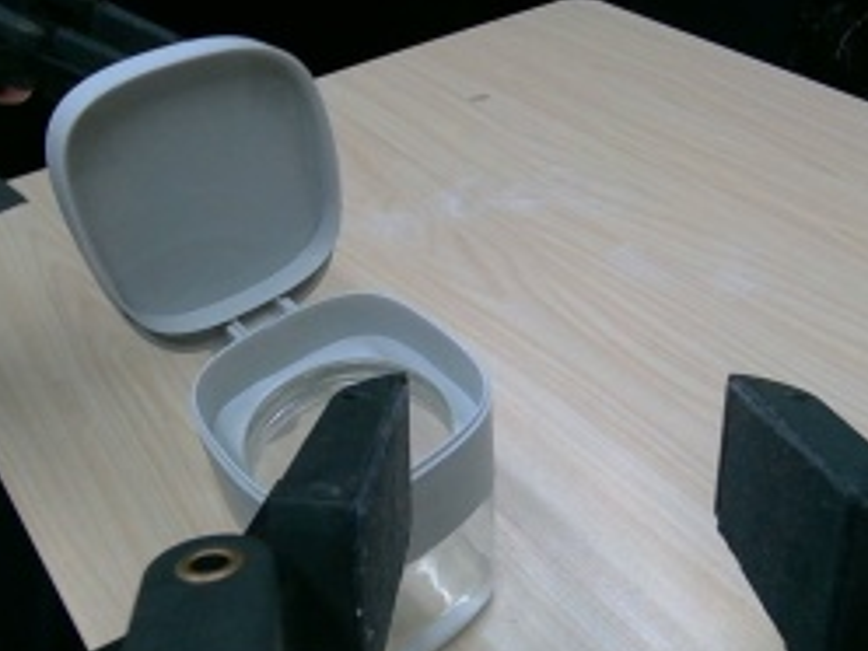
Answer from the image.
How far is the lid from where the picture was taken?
I'd say 0.207 m.
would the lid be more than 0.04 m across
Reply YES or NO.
YES
